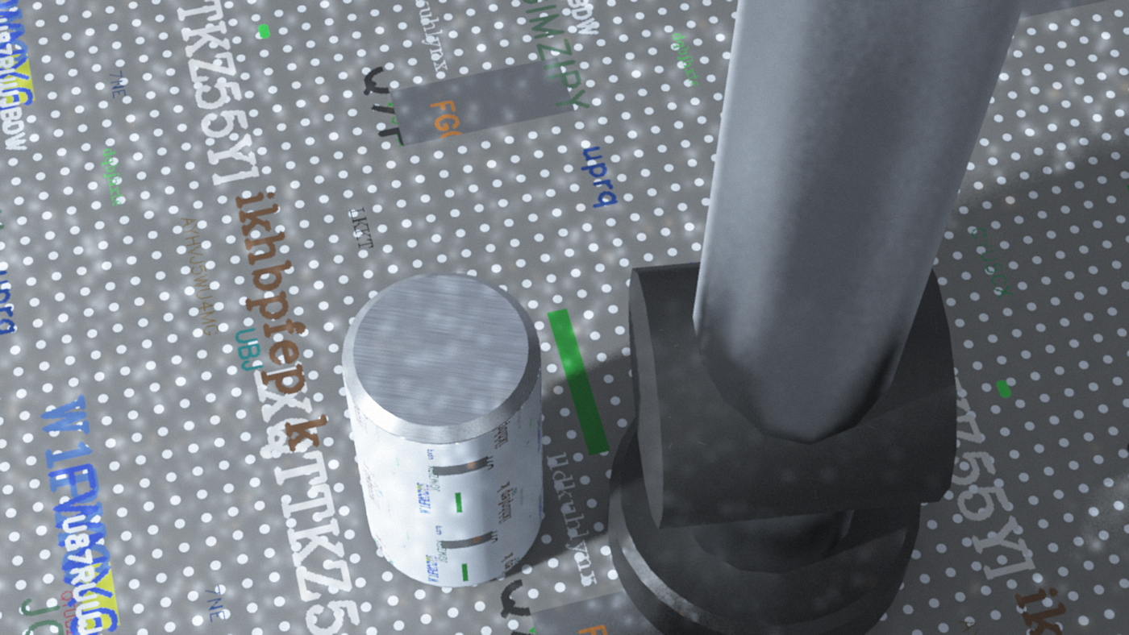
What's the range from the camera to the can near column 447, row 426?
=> 68.7 centimetres
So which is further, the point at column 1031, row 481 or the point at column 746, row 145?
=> The point at column 1031, row 481
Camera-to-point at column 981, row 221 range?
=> 87.6 centimetres
